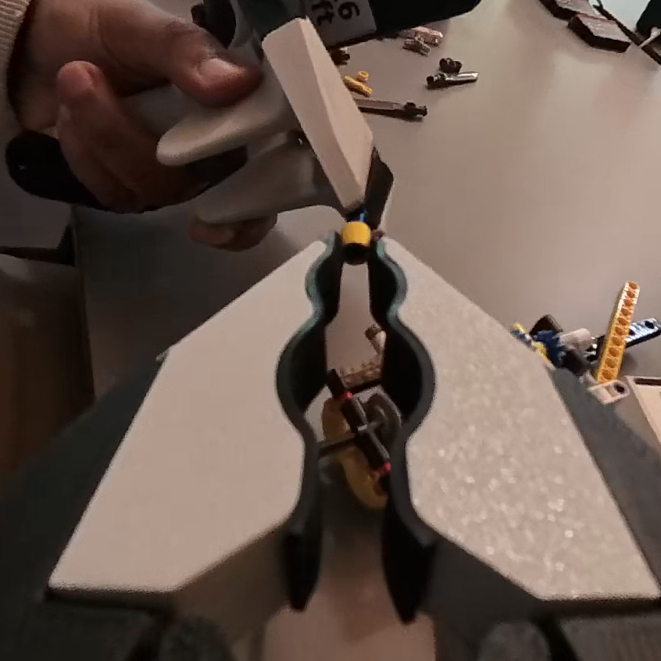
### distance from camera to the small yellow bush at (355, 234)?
14.1 cm

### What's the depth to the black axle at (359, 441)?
20.1 cm

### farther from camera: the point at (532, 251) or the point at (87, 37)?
The point at (532, 251)

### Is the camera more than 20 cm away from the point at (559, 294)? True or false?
True

